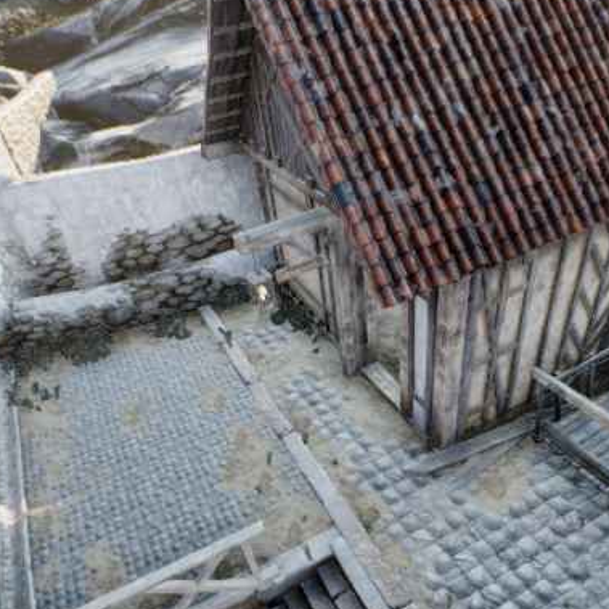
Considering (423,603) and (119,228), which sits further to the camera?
(119,228)

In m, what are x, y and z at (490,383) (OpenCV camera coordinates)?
(2.51, 1.09, 6.76)

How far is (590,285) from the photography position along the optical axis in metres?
6.78

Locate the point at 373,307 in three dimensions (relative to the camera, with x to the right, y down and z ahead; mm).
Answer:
(1098, 106, 8157)

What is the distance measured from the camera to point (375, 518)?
20.8ft

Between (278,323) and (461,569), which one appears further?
(278,323)

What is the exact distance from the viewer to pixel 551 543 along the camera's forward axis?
18.8 feet

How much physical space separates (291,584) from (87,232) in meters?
7.60

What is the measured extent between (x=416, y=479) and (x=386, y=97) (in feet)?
15.4

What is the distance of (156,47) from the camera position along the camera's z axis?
65.8 ft

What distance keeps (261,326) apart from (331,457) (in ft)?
12.3

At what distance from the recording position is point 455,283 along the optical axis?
560 cm

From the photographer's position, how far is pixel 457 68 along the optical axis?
605 cm

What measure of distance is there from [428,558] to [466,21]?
6168 millimetres

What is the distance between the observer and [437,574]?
18.4ft

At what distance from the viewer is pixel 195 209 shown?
10.7 m

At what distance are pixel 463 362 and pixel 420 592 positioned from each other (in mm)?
2781

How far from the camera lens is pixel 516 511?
20.2 feet

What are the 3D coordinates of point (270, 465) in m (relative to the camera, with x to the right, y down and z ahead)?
(-0.49, 2.40, 7.33)

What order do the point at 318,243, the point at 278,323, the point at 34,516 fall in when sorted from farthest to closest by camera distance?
the point at 278,323 → the point at 318,243 → the point at 34,516

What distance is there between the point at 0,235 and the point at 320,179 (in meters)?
6.35

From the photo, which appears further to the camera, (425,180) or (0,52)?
(0,52)

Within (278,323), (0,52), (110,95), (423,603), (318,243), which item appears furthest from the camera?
(0,52)
